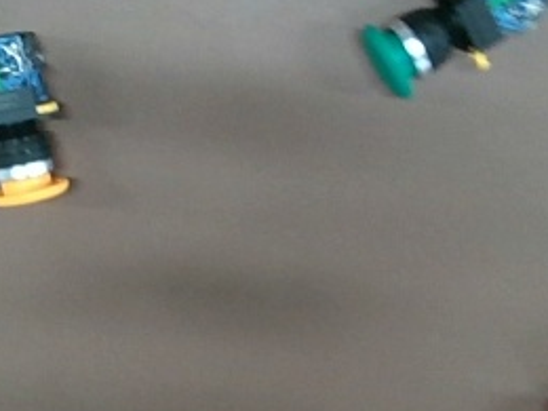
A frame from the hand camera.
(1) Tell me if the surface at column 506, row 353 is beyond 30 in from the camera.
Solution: no
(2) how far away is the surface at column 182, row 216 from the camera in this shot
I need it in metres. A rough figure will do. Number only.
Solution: 0.41
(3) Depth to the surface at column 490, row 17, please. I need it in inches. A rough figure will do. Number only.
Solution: 15
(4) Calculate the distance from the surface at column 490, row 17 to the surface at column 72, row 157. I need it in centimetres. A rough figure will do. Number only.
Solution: 21
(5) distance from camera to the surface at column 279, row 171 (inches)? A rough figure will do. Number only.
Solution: 16
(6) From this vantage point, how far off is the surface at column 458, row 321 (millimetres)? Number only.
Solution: 436
